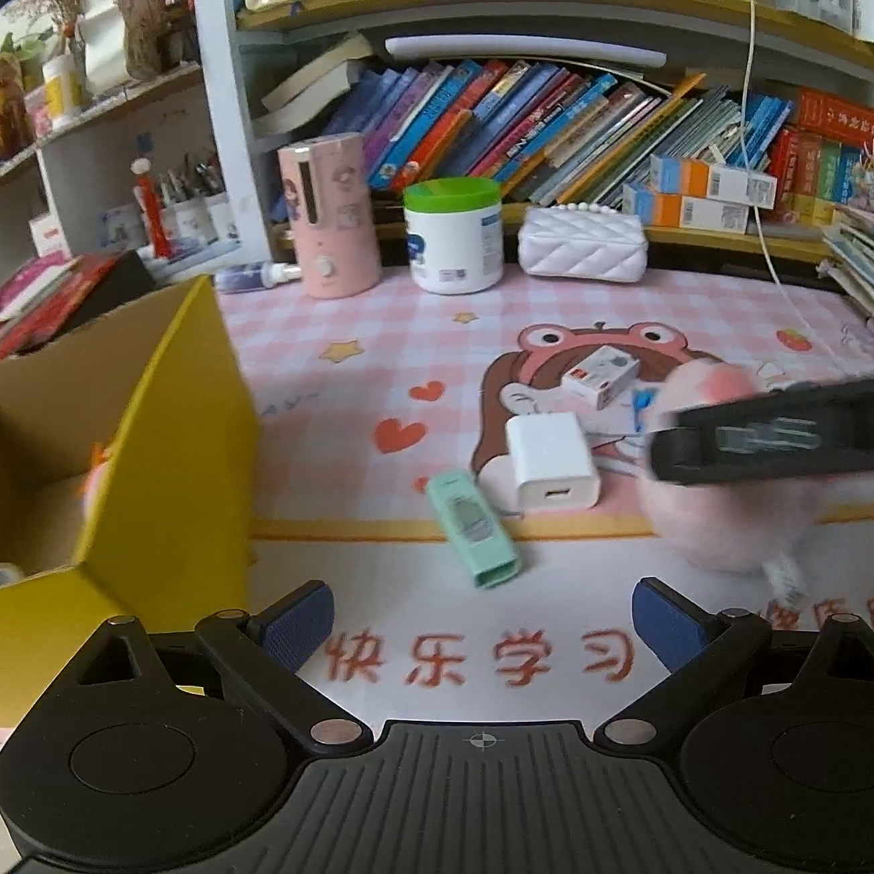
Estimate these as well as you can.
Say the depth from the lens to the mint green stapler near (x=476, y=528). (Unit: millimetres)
241 millimetres

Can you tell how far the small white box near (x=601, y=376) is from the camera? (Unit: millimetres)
337 millimetres

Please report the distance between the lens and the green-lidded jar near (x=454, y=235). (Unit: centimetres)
43 centimetres

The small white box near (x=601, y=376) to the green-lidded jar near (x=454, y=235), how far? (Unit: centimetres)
20 centimetres

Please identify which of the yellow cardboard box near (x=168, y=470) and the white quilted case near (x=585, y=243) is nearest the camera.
the yellow cardboard box

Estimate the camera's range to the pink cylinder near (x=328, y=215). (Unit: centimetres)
42 centimetres

